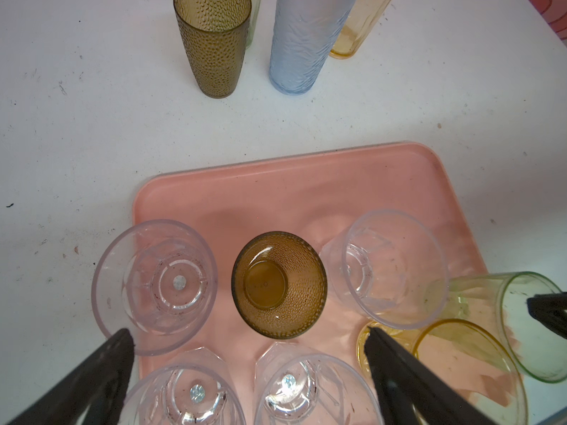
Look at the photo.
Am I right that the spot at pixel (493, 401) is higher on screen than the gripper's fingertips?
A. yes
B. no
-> B
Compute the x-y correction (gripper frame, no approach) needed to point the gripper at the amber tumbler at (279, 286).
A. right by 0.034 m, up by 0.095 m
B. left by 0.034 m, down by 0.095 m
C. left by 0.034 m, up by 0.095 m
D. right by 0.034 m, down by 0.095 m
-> D
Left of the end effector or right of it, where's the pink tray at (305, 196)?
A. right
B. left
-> A
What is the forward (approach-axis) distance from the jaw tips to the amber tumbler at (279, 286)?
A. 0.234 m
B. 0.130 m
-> B
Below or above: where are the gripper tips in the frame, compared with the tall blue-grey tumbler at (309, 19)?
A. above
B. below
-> B
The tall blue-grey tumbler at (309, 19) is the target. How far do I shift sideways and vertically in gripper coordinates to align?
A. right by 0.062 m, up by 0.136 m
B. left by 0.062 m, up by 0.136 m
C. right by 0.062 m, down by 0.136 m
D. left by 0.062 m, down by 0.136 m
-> A
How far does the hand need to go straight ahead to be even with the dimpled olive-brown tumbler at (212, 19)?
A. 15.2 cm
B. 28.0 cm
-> B
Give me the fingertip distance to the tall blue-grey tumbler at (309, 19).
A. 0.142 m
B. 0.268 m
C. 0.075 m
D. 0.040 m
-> B
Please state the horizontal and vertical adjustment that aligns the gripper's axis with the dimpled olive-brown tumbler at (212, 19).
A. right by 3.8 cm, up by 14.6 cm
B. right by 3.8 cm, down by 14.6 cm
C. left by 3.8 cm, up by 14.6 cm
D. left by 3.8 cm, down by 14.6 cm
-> C
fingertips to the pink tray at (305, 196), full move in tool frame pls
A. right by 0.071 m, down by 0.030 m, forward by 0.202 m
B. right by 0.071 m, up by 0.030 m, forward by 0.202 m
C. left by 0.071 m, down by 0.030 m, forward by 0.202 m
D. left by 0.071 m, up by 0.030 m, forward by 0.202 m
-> A
